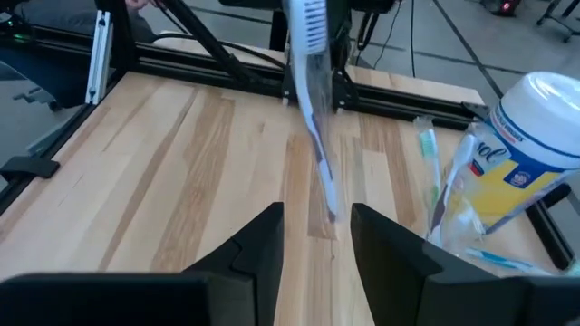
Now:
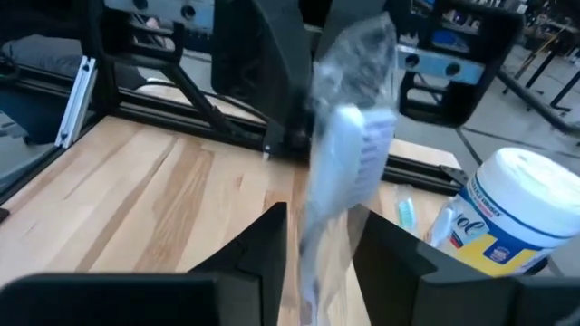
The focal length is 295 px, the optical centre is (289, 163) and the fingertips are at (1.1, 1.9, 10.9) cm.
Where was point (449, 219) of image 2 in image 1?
[471, 146]
